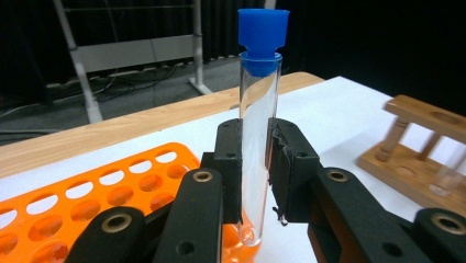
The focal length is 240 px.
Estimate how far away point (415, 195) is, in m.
0.24
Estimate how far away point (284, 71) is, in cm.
148.4
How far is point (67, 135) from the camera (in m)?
0.33
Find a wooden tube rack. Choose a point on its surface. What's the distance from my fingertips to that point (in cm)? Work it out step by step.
Where the fingertips would meet: pixel (253, 147), depth ≈ 11.4 cm
Wooden tube rack: pixel (405, 168), depth ≈ 26.1 cm
Ahead = object depth − fingertip depth = 26.1 − 11.4 = 14.7 cm
Right of the fingertips ≈ 18.0 cm
Down from the fingertips ≈ 3.3 cm
Total distance = √(ahead² + right² + down²) = √(14.7² + 18.0² + 3.3²) = 23.5 cm
